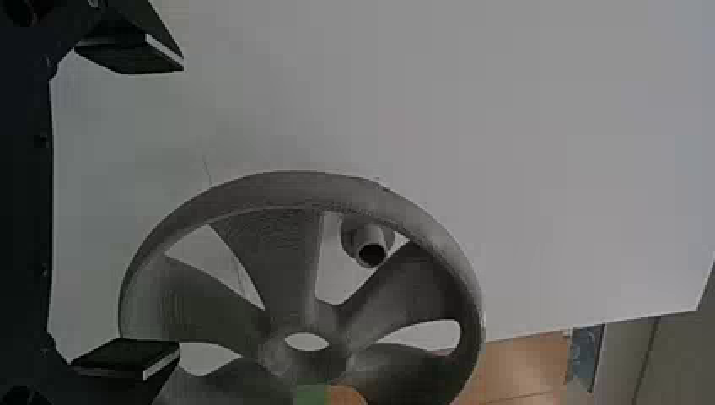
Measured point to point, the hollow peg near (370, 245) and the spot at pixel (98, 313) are 44.1 cm apart.
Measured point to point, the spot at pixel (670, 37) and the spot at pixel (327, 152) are 46.6 cm apart.
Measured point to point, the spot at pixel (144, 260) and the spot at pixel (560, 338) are 139.0 cm apart.
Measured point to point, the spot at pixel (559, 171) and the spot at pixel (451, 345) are 34.5 cm apart.
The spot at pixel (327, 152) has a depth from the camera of 48.4 cm.
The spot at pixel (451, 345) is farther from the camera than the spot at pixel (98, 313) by 9.4 cm.
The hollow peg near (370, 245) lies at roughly 44.0 cm from the camera.
